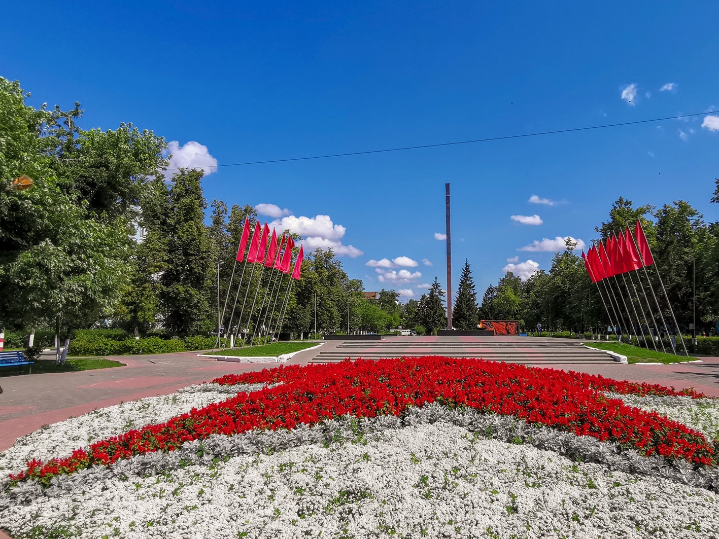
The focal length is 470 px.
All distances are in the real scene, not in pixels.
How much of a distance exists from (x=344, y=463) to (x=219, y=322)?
973 inches

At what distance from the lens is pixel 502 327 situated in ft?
184

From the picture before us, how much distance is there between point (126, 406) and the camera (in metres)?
8.52

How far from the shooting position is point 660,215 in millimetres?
34588

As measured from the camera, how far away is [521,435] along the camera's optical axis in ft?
17.4

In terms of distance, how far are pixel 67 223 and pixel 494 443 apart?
1602cm

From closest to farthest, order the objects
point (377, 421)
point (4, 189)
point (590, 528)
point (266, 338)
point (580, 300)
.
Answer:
point (590, 528) < point (377, 421) < point (4, 189) < point (266, 338) < point (580, 300)

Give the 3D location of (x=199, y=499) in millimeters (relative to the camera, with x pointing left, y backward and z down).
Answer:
(1366, -4236, 2026)

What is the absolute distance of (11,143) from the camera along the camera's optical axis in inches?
590

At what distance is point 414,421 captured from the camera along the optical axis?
5.99 meters

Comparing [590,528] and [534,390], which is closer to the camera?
[590,528]

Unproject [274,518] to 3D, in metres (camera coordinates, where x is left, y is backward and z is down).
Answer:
(0.66, -3.79, 2.01)

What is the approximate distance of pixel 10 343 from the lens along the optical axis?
94.6ft

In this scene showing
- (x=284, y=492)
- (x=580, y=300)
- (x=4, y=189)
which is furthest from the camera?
(x=580, y=300)

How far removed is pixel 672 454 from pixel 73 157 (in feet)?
73.5

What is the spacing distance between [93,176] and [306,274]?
85.4 ft

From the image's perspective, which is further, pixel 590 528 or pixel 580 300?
pixel 580 300

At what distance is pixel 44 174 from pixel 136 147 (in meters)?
4.86

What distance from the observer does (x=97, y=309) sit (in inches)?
689

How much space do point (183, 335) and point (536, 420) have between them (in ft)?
105

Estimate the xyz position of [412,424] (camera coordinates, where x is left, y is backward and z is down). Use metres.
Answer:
(-0.71, -5.93, 2.02)

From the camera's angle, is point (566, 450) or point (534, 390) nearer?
point (566, 450)

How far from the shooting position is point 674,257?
32967mm
